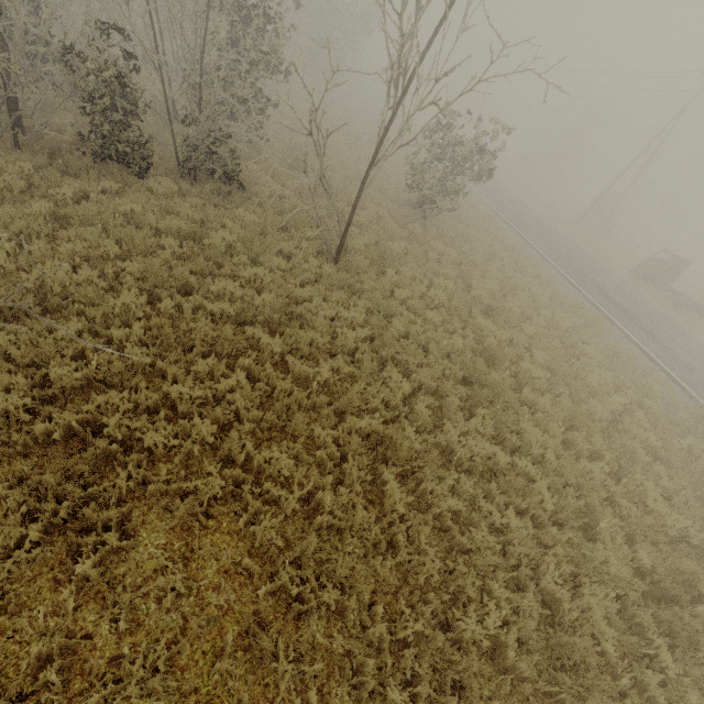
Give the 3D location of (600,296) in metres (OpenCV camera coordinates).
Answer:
(12.54, -2.81, 17.80)

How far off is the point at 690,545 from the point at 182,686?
31.5 ft

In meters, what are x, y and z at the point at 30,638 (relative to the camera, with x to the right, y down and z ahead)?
(-3.07, 2.74, 3.36)

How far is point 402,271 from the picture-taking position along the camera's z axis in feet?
38.4

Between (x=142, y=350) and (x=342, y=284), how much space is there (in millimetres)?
5354

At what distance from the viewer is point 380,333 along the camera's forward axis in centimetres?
905

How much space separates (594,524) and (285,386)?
6.54 meters

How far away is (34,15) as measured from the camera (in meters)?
10.6

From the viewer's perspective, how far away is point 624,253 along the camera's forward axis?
2964cm

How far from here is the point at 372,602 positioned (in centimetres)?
469

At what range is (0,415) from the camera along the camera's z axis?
432cm

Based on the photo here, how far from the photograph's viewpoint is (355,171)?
1897cm

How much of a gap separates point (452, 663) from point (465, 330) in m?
7.75

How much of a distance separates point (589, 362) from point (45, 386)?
13393 mm

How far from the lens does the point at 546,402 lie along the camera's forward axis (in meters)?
9.48

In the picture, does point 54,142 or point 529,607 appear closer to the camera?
point 529,607

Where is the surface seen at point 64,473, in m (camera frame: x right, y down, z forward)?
(-3.42, 1.45, 4.19)

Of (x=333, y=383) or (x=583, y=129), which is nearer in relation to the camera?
(x=333, y=383)

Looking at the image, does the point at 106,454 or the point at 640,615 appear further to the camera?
the point at 640,615

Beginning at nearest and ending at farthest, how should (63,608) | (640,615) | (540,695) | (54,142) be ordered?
1. (63,608)
2. (540,695)
3. (640,615)
4. (54,142)

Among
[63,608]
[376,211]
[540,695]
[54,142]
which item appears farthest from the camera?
[376,211]

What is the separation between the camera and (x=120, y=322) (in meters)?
6.07

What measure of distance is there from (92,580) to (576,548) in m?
7.25
